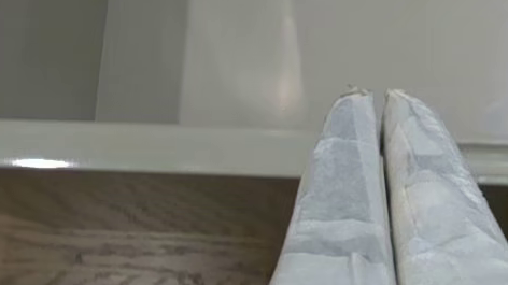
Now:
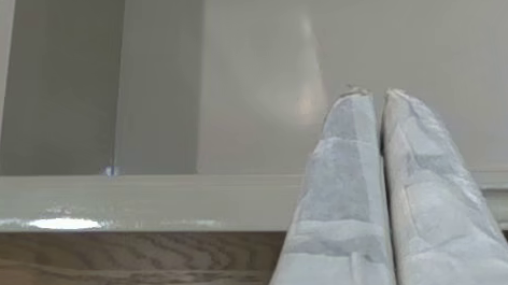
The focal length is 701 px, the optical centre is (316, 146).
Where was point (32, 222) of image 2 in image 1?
[16, 160]
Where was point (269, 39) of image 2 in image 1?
[256, 7]
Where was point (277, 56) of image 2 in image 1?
[262, 24]
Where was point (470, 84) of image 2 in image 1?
[452, 61]
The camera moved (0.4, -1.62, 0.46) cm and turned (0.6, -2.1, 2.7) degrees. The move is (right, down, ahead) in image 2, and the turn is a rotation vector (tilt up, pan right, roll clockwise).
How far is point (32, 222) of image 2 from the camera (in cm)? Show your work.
In image 1: (16, 160)
Lens distortion: small
Without the rotation = (16, 160) rotated by (-0.6, 2.1, -2.7) degrees = (47, 180)
Parallax in y = 180 - 222 = -42 px
Pixels from centre = 180 - 146 = 34 px
Depth = (focal length × move down - pixels from centre × move ahead) / parallax = (701 × (-1.62) - 34 × 0.46) / (-42) = (-1135.62 - 15.64) / (-42) = -1151.26 / (-42) = 27.4 cm
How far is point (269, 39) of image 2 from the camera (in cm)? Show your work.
In image 1: (256, 7)
Lens distortion: small
Without the rotation = (256, 7) rotated by (-0.6, 2.1, -2.7) degrees = (276, 17)
Parallax in y = 17 - 39 = -22 px
Pixels from centre = 17 - 146 = -129 px
Depth = (focal length × move down - pixels from centre × move ahead) / parallax = (701 × (-1.62) - (-129) × 0.46) / (-22) = (-1135.62 - (-59.34)) / (-22) = -1076.28 / (-22) = 48.9 cm
